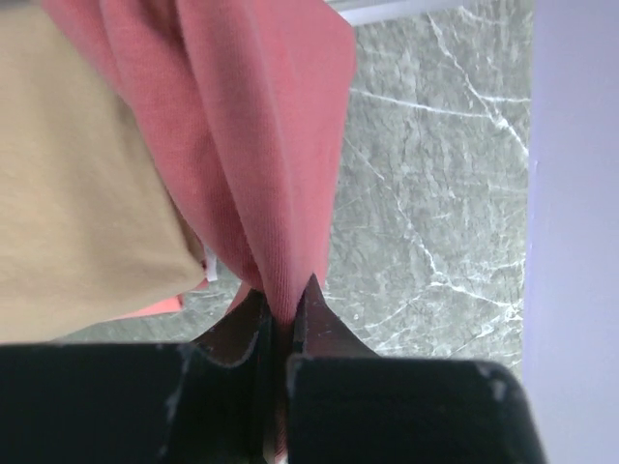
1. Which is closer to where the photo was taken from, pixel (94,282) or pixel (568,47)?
pixel (94,282)
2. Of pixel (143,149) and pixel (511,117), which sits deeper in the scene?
pixel (511,117)
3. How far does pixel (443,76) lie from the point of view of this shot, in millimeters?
408
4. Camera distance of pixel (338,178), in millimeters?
408
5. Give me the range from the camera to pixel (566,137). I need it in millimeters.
433
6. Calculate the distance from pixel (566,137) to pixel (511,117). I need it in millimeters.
64
